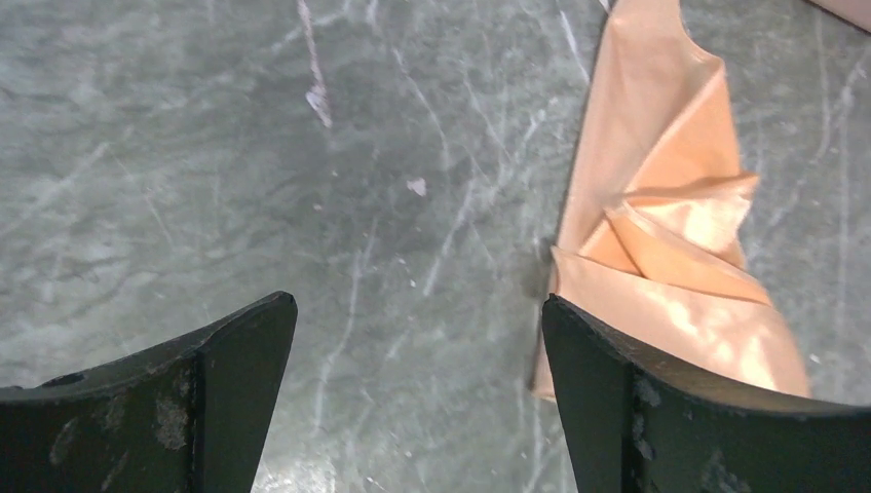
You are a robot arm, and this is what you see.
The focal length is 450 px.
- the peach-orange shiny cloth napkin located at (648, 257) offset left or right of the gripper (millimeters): right: 152
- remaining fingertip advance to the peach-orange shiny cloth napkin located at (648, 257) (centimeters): 10.8
